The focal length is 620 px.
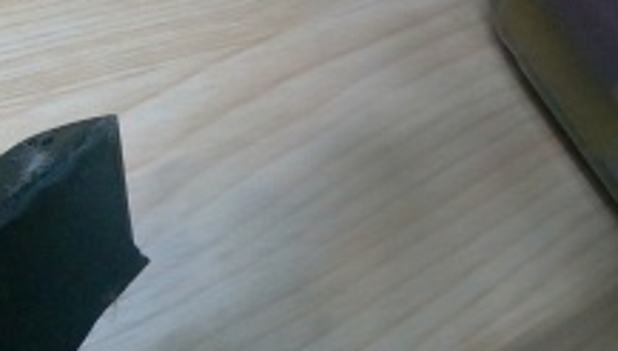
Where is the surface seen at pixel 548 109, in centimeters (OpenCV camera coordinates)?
(6.0, -1.6, 14.9)

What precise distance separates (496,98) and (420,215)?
39 mm

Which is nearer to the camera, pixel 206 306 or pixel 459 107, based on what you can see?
pixel 206 306

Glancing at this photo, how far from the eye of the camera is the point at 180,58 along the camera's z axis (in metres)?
0.15

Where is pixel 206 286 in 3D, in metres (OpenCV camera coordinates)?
(-0.019, 0.021, 0.125)

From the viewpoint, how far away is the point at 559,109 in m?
0.14

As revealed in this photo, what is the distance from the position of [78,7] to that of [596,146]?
130mm

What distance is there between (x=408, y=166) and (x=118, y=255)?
0.07 m

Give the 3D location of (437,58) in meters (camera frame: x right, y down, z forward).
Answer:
(0.033, -0.030, 0.155)

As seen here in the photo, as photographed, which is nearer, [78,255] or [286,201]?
[78,255]

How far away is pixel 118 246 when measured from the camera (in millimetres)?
91

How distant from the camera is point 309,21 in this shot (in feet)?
0.52

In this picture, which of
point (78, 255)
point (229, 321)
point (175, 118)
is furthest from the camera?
point (175, 118)

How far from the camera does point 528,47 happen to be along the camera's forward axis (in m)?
0.14

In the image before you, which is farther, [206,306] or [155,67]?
[155,67]

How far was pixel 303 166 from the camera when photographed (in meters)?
0.14

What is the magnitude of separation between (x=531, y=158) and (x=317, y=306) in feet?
0.20

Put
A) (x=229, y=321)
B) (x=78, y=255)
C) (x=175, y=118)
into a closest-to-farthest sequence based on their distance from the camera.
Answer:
(x=78, y=255) < (x=229, y=321) < (x=175, y=118)

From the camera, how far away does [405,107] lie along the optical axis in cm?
14.8

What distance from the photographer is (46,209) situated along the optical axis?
2.94 inches

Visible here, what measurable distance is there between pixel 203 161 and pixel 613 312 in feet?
0.30

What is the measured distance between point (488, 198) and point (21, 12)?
12.1 cm

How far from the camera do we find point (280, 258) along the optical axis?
0.422 feet
